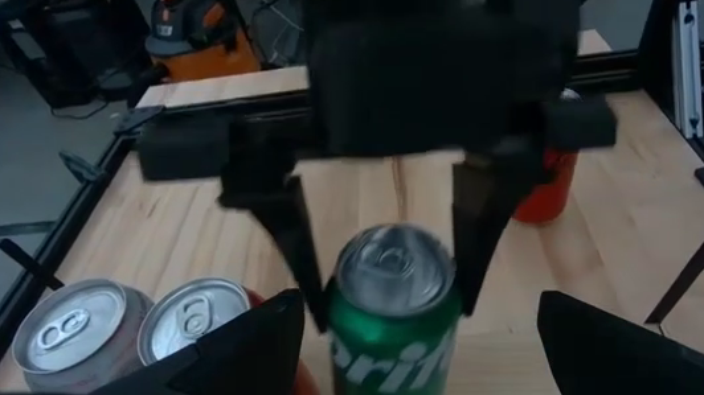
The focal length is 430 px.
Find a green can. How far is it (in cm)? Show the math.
Position in the image: (397, 299)
Opposite edges: (331, 336), (454, 336)
Span in pixels = 454 - 331 = 123 px
True span: about 5.6 cm
Depth = focal length * true span / span in pixels = 430 * 5.6 / 123 = 19.6 cm
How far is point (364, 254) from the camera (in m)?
0.193
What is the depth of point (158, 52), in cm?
192.4
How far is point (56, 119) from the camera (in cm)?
247.3
